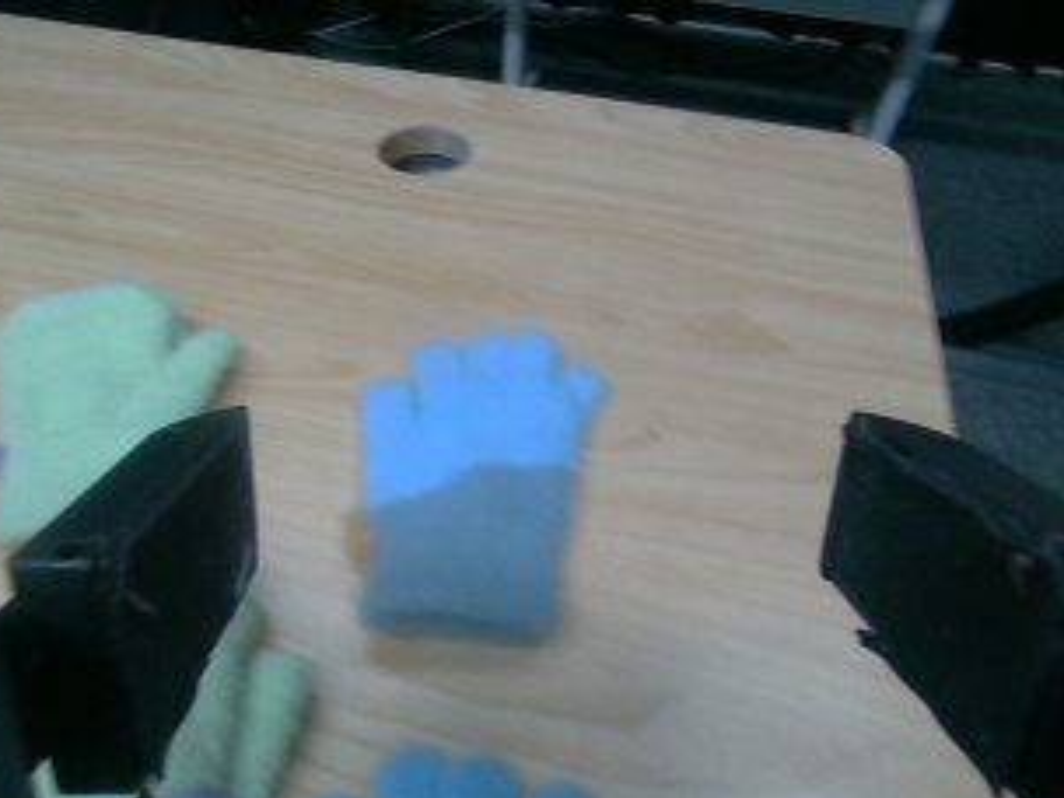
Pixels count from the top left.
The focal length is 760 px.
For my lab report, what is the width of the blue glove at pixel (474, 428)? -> 6.9cm
